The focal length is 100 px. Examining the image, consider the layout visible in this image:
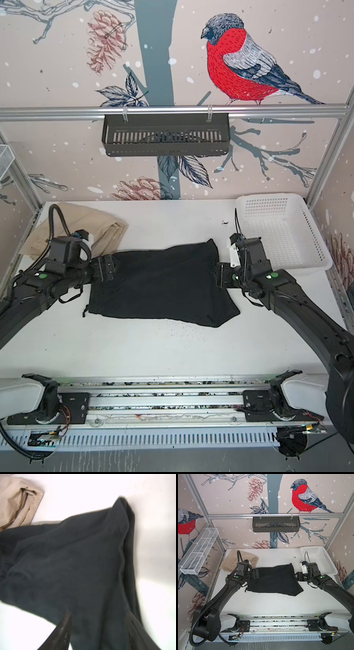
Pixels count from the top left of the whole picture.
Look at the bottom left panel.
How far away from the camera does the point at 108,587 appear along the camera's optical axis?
0.218 meters

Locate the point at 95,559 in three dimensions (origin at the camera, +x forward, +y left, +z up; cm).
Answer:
(24.2, -1.9, 0.5)

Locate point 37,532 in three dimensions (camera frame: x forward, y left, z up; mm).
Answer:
(317, 151, 83)

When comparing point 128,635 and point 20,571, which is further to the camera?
point 20,571

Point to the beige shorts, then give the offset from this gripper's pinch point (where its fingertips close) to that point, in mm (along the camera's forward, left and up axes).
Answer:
(8, 504), offset (301, 299, 248)

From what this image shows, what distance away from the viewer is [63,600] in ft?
0.850

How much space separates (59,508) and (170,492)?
0.323 m

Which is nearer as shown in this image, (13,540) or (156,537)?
(156,537)

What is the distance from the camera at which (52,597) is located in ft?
0.897

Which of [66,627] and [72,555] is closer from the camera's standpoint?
[66,627]

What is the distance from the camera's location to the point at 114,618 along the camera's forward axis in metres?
0.198

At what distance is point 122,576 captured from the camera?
0.672 ft

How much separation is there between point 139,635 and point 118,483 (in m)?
0.325

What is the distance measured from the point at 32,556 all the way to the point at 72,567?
0.124 meters

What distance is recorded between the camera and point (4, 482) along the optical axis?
0.499m

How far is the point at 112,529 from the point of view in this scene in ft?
0.732

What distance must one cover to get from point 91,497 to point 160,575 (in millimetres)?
275

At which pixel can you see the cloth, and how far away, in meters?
(98,612), 0.212 meters

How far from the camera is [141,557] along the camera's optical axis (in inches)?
8.03
